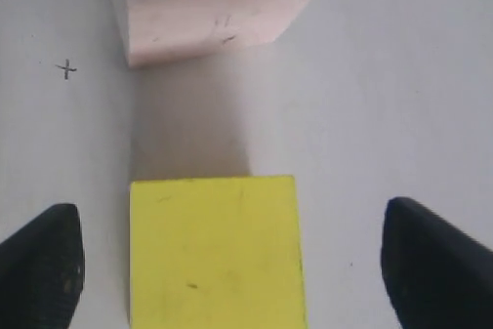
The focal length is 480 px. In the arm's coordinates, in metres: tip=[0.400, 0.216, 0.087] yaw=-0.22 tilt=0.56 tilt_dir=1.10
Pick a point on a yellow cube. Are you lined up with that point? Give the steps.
Yellow cube: pixel (219, 287)
Spot straight below the gripper: (206, 223)
Gap right in the picture ≈ 0.005 m
Gap up in the picture ≈ -0.021 m
Picture right, in the arm's axes = (cos(yaw), sin(yaw)) = (cos(-0.22), sin(-0.22)) = (0.976, -0.218)
Picture up, in the arm's axes = (-sin(yaw), cos(yaw)) = (0.218, 0.976)
Move = gap right × picture right + gap up × picture up = 0.005 × (0.976, -0.218) + (-0.021) × (0.218, 0.976) = (0.000, -0.022) m
Target = tip + move = (0.400, 0.216) + (0.000, -0.022) = (0.400, 0.194) m
Distance to move = √(0.000² + (-0.022)²) = 0.022 m
Lined up (within 0.02 m)? 0.022 ≥ 0.02, so no
